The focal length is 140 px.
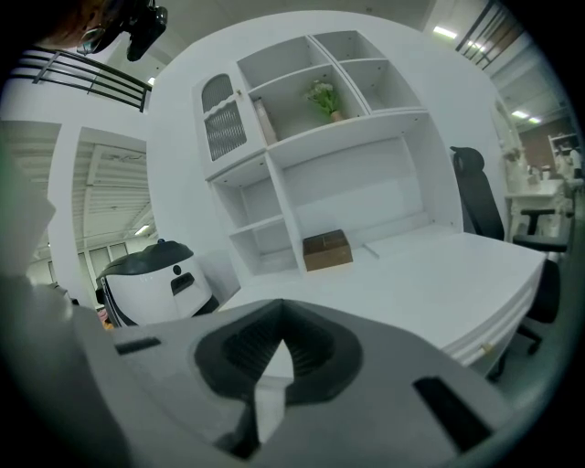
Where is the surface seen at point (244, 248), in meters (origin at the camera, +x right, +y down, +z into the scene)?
(-0.217, 0.071, 0.639)

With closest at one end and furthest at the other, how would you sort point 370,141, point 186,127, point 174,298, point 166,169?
point 174,298
point 370,141
point 186,127
point 166,169

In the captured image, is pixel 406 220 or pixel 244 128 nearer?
pixel 244 128

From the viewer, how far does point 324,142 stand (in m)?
0.49

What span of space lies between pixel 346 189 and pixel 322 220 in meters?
0.20

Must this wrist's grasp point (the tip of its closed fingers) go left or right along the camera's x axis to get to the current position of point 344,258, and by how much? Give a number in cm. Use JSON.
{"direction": "right", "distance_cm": 21.8}

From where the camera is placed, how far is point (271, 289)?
486 mm

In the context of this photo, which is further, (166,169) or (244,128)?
(166,169)

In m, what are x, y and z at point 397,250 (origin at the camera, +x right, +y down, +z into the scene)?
(0.402, 0.066, 0.441)

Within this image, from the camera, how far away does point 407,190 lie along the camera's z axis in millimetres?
562

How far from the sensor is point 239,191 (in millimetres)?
722

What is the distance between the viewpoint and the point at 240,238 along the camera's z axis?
2.070 feet

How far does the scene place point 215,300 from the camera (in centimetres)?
77.1

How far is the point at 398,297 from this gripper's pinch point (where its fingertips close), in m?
0.29

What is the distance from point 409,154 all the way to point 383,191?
0.26 meters

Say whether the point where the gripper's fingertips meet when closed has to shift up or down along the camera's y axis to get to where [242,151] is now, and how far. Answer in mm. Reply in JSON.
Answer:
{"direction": "up", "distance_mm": 358}

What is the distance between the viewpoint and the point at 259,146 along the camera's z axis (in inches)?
17.31

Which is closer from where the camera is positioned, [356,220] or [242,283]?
[242,283]

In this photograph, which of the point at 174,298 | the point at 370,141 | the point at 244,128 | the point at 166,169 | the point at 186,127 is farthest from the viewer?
the point at 166,169

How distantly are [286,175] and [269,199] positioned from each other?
0.520 feet

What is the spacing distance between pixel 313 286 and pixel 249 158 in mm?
504

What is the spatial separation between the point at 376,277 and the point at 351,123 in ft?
1.68

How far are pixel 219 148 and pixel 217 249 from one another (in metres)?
0.63

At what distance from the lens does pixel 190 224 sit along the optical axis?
880mm

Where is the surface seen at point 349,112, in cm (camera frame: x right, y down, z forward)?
(24.9, -50.3, 44.1)

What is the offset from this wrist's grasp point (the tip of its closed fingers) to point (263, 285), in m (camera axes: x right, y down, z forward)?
(-0.099, 0.158, 0.425)

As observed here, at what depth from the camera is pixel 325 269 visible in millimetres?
520
